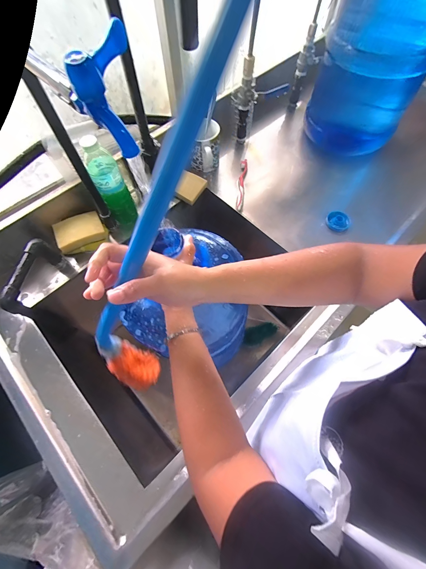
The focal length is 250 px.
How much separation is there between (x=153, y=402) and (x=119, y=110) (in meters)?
0.823

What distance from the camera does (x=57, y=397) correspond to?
474 millimetres

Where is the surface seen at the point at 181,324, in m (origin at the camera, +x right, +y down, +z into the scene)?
(-0.044, 0.056, 0.354)

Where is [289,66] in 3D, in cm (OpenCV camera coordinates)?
(22.2, -63.2, 73.4)

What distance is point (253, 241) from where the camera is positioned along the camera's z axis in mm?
639

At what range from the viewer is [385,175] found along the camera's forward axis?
74.2cm

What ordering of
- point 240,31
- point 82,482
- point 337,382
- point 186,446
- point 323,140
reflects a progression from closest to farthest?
point 337,382 < point 186,446 < point 82,482 < point 240,31 < point 323,140

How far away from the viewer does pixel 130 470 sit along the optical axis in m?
0.427

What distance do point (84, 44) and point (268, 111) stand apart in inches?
22.40

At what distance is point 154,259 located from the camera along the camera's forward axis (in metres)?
0.278

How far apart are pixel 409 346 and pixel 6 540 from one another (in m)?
0.676

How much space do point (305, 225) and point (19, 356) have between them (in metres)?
0.694

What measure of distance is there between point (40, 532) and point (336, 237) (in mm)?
853

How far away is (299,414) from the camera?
0.237 metres

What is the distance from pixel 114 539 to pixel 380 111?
3.664ft

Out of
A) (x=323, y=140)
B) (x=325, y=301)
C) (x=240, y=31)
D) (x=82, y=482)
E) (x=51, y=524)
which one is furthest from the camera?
(x=323, y=140)

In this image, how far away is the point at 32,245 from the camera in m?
0.510

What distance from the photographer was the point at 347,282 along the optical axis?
326 millimetres

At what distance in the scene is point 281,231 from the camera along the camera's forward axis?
2.042ft

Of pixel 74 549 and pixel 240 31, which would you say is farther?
pixel 240 31

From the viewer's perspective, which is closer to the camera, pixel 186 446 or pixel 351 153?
pixel 186 446

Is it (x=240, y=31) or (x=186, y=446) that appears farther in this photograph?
(x=240, y=31)

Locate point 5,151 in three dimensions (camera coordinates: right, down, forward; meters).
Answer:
(-0.437, -0.280, 0.535)
